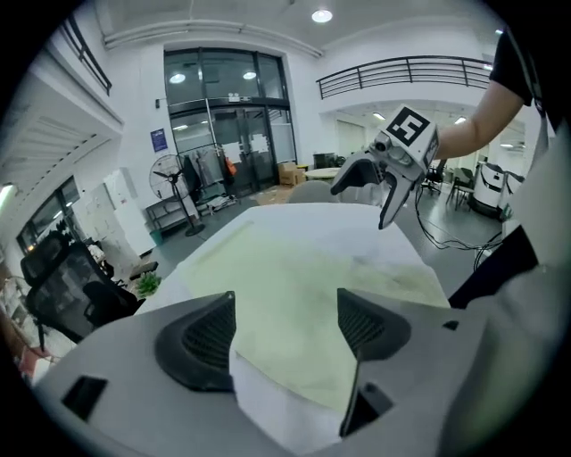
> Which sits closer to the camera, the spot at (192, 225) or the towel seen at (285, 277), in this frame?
The towel seen at (285, 277).
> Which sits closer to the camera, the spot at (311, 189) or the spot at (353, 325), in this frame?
The spot at (353, 325).
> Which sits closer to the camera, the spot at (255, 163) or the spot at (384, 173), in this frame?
The spot at (384, 173).
